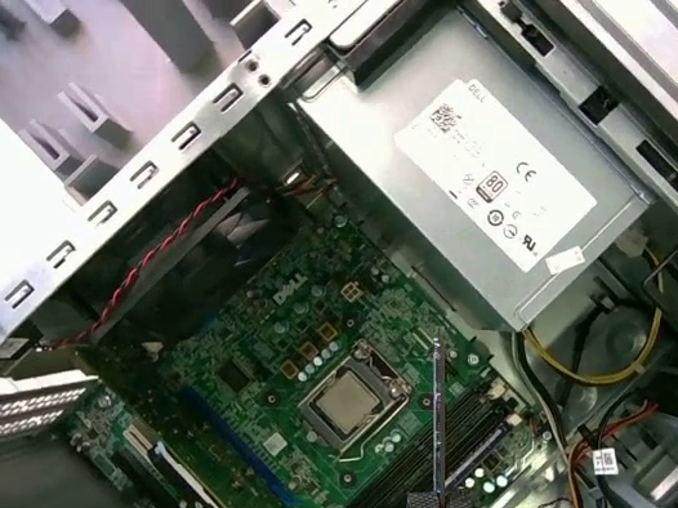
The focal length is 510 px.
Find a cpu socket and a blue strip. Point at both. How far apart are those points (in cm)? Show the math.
Cpu socket: at (362, 393), depth ≈ 34.4 cm
Blue strip: at (187, 393), depth ≈ 34.4 cm
Offset in the image plane ≈ 11.8 cm
Depth offset = 34.4 - 34.4 = 0.0 cm
Total distance = √(offset in the image plane² + depth offset²) = √(11.8² + 0.0²) = 11.8 cm
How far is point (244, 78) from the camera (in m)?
0.198
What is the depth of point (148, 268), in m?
0.208
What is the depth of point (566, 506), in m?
0.361
